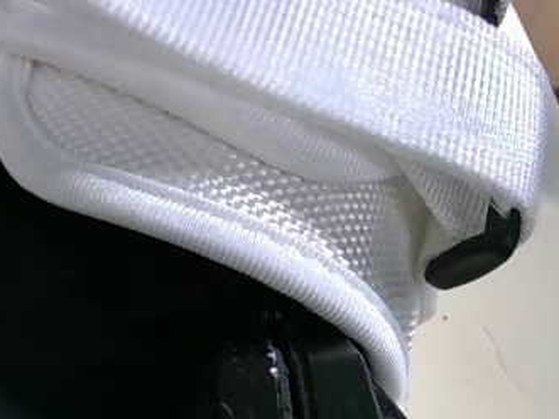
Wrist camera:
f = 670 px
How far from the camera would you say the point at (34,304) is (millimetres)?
88 mm
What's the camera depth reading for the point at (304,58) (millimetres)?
82 mm
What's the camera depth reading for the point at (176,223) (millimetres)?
76 mm
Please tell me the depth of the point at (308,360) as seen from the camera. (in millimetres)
73 mm
